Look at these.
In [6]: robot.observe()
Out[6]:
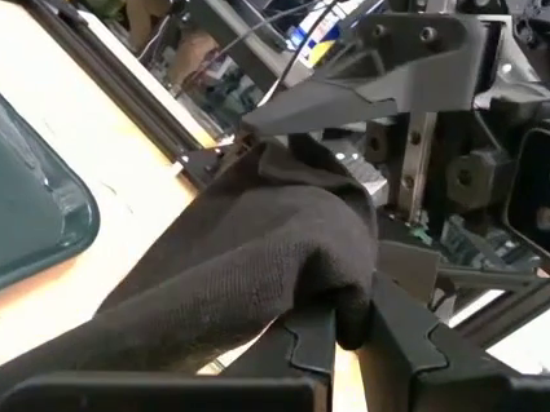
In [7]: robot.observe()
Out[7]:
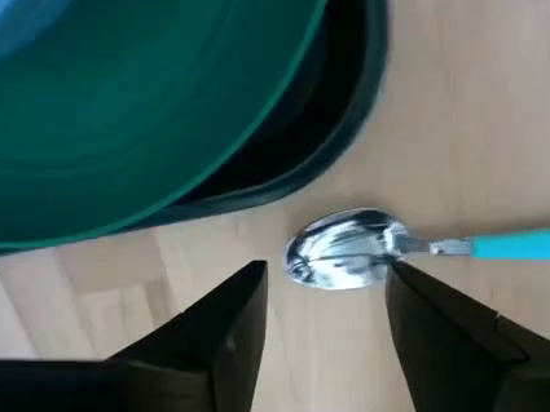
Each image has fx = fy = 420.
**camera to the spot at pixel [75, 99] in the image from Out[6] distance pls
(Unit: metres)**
0.513

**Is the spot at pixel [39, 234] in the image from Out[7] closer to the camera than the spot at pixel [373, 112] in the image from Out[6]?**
No.

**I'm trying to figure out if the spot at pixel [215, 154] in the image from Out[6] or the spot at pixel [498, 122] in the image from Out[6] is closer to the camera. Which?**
spot at pixel [498, 122] in the image from Out[6]

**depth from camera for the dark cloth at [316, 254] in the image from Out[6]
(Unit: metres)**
0.089

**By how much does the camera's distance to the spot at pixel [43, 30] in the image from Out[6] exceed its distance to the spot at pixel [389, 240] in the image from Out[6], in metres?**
0.395

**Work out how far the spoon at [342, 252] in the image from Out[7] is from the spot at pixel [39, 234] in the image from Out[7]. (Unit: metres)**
0.131

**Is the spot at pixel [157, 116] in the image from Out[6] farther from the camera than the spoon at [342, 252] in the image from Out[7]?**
Yes.

